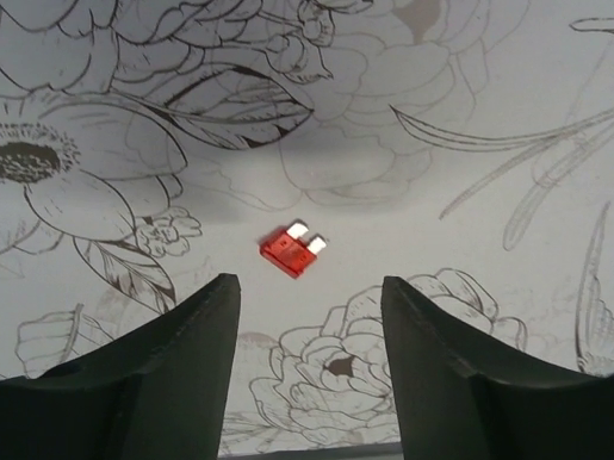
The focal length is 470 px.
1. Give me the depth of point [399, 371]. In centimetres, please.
10.8 centimetres
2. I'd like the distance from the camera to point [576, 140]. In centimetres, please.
15.5 centimetres
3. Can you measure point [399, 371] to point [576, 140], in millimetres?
105 millimetres
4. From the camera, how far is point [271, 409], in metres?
0.237 metres
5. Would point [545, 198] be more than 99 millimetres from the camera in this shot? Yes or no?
yes
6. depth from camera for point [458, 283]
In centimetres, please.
19.2 centimetres
